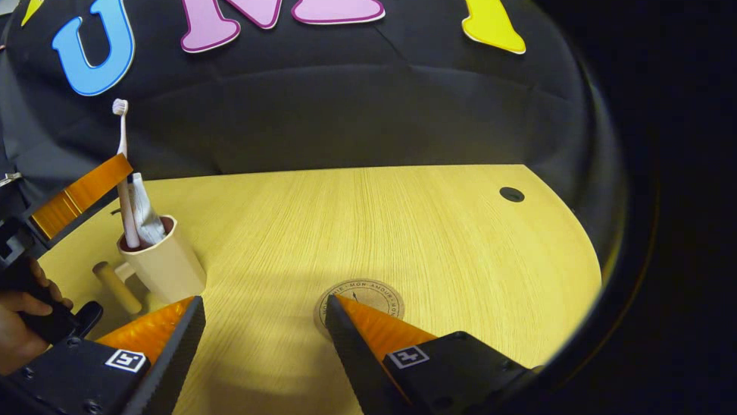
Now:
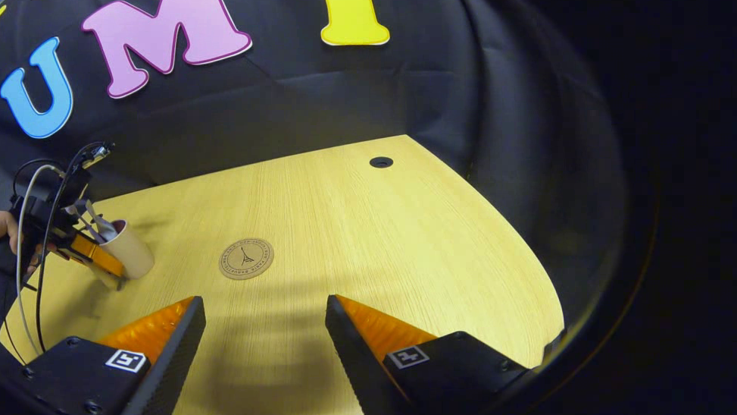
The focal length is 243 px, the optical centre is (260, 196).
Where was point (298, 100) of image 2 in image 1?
[431, 96]
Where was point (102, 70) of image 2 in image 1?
[178, 18]
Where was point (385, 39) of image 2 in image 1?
[522, 49]
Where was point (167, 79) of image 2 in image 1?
[266, 36]
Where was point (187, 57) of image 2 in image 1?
[297, 13]
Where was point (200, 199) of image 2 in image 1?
[283, 203]
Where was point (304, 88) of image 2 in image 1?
[440, 82]
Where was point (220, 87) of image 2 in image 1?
[337, 58]
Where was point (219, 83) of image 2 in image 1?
[337, 53]
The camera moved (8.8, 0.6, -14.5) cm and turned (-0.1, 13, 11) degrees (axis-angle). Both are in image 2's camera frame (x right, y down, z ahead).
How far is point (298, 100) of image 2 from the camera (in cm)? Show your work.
Same point in image 1: (431, 96)
Lens distortion: too large to triangulate
Depth by eye ≈ 50.4 cm
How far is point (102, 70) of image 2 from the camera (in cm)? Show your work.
Same point in image 1: (178, 18)
Lens distortion: too large to triangulate
Depth by eye ≈ 41.0 cm
